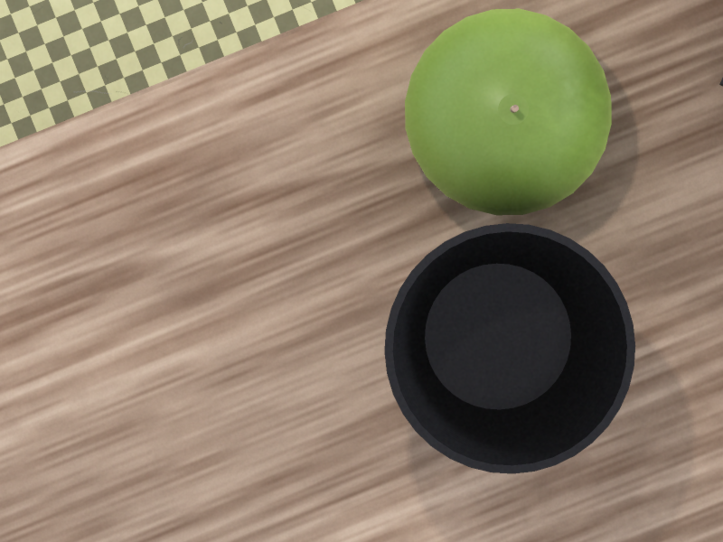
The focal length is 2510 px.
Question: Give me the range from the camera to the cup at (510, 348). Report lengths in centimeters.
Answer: That's 97.4 cm.

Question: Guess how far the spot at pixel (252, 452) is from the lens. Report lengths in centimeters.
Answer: The spot at pixel (252, 452) sits about 97.9 cm away.

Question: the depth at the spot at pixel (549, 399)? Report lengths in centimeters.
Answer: Approximately 96.3 cm.

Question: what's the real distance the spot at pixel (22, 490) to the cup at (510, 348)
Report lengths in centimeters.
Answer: Around 19.8 cm, point to point.

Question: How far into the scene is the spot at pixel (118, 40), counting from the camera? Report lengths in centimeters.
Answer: 164.0 cm.

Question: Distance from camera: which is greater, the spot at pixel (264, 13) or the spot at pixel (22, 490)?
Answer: the spot at pixel (264, 13)

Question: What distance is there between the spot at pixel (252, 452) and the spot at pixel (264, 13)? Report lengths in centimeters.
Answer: Around 70.2 cm, point to point.

